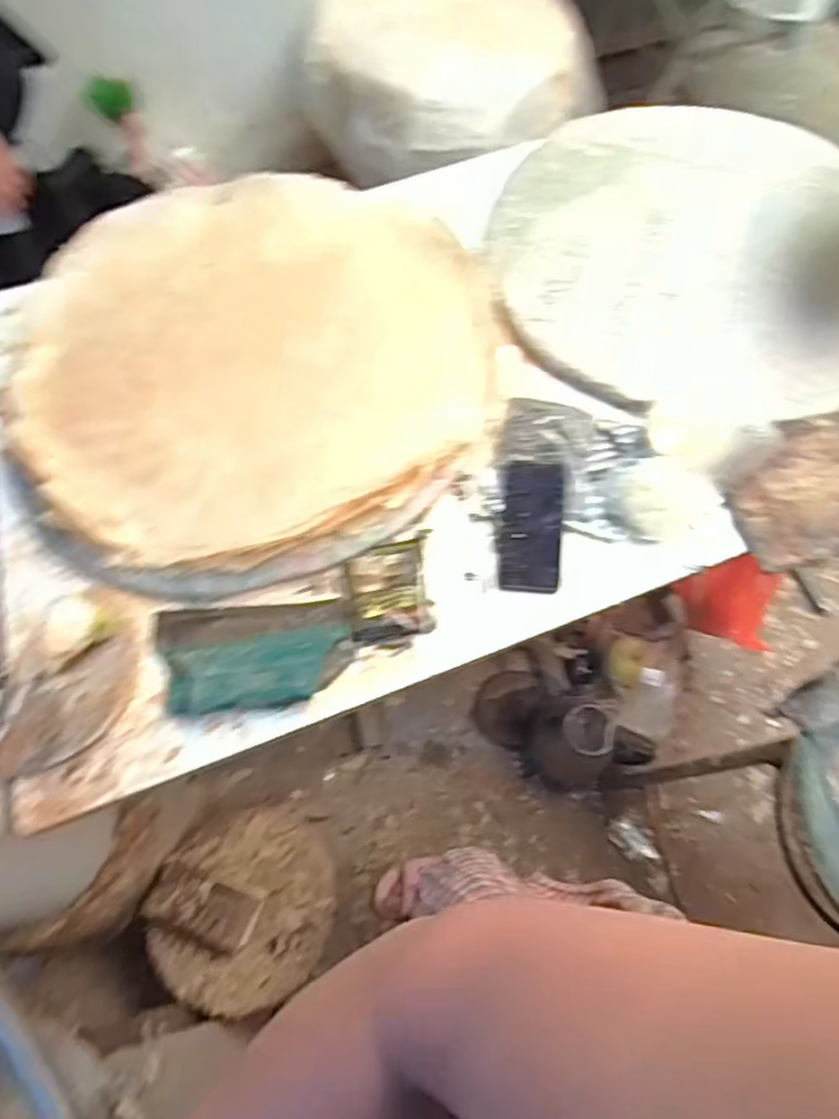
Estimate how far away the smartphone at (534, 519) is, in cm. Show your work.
Opposite edges: (534, 460), (524, 592)
True span across the view ≈ 15.2 cm
Apparent span = √((534 - 524)² + (592 - 460)²) = 132 px
Focal length ≈ 700 px
Depth = focal length · true span / apparent span = 700 · 15.2 / 132 = 80.6 cm
